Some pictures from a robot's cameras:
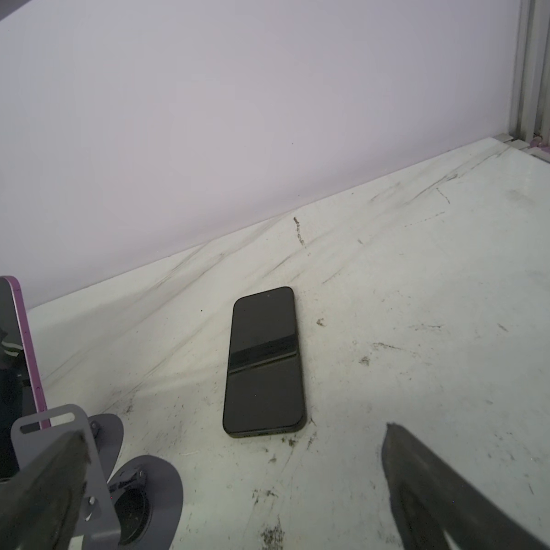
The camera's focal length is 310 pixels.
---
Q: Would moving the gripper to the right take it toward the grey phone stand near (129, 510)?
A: No
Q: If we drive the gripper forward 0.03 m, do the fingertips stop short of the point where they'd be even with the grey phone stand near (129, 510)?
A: Yes
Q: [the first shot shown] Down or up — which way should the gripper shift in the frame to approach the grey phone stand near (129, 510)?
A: Down
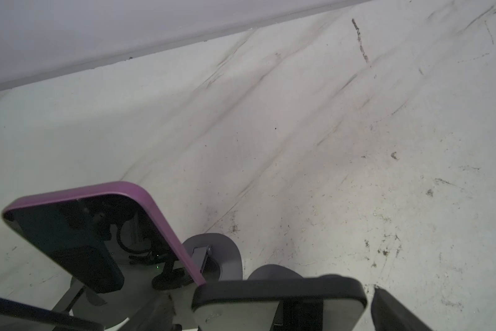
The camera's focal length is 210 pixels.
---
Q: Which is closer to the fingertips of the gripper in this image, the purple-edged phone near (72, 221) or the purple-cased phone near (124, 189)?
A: The purple-cased phone
